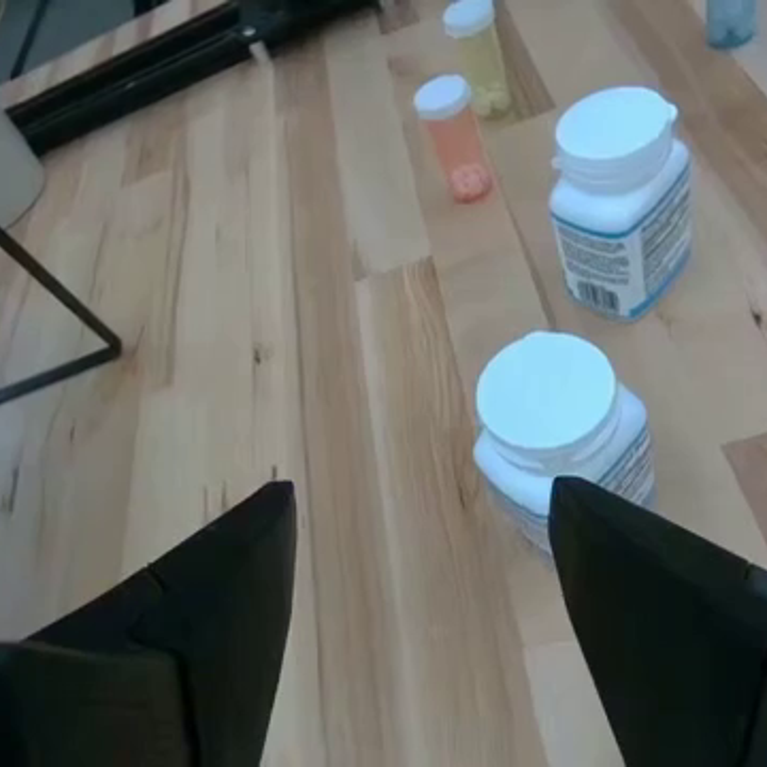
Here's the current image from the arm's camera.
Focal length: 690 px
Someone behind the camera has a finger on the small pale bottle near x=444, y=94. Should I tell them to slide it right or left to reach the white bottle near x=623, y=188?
Right
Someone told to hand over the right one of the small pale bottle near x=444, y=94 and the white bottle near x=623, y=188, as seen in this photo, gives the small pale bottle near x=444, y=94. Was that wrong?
Yes
